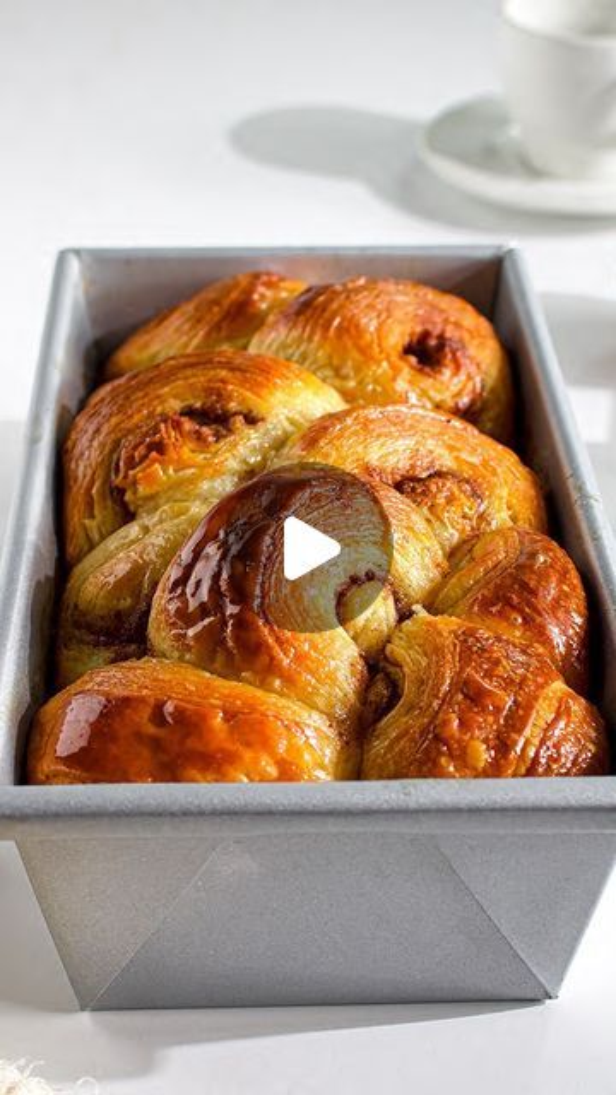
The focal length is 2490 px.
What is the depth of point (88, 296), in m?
0.63
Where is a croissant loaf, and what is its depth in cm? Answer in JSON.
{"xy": [336, 637], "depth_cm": 48.2}
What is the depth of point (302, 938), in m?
0.47
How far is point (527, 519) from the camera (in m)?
0.54
